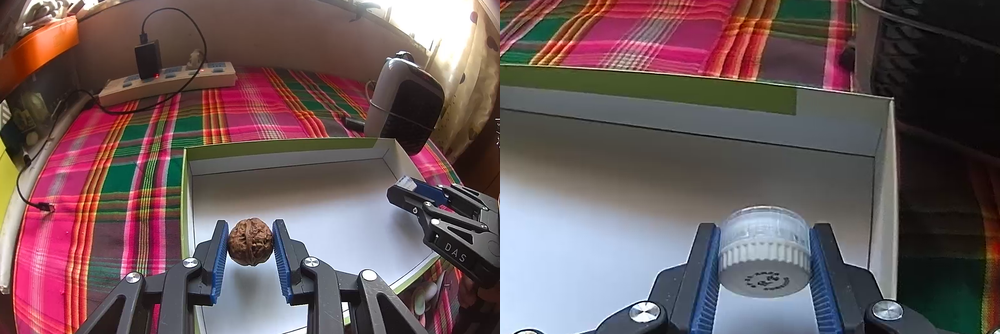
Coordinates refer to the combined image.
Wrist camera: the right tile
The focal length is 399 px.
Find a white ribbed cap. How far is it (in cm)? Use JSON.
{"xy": [764, 260], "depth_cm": 9.9}
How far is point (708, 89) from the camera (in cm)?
16.1
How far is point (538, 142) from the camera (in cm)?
18.6
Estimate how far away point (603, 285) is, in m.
0.136
